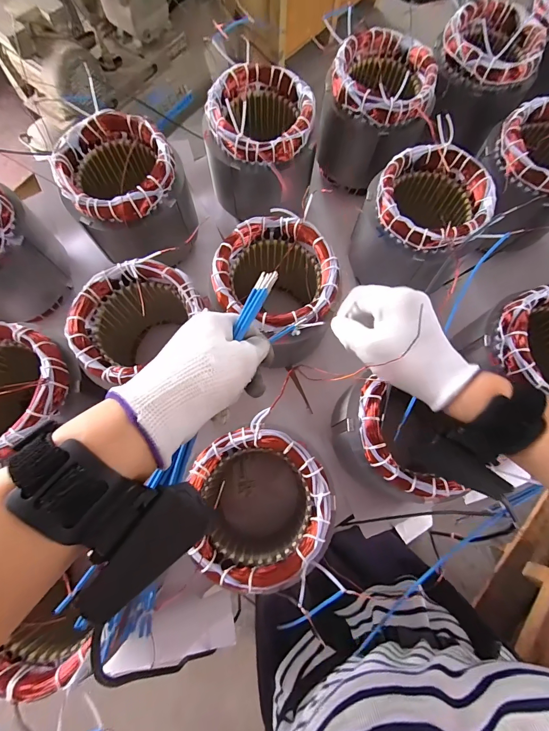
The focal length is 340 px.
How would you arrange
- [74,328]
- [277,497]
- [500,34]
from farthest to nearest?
[500,34] → [277,497] → [74,328]

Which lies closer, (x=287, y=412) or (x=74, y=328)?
(x=74, y=328)

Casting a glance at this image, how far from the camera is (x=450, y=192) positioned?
450 mm

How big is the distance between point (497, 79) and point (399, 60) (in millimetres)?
141

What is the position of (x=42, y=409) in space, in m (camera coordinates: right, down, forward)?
(-0.227, 0.044, 0.331)

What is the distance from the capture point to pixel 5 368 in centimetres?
40.2

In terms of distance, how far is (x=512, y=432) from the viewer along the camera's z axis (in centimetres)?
23.1

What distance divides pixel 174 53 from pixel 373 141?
1307mm

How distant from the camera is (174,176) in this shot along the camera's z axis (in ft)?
1.392

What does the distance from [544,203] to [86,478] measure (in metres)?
0.589

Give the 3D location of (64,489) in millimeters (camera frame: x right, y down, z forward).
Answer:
(-89, 53, 144)

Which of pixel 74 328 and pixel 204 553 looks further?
pixel 74 328

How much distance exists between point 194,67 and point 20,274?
141.5 centimetres

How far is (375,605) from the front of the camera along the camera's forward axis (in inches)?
15.61

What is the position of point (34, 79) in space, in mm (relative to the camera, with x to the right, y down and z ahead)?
(-790, -940, 1110)

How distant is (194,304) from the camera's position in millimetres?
359

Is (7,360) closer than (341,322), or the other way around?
(341,322)

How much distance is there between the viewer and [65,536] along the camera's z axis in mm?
148

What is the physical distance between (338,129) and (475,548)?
145.1 cm

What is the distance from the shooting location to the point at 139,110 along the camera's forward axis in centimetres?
131.7

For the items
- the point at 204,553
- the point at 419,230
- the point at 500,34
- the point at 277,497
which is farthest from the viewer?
the point at 500,34

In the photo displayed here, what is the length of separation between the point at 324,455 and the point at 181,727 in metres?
1.120

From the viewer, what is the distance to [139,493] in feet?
0.575
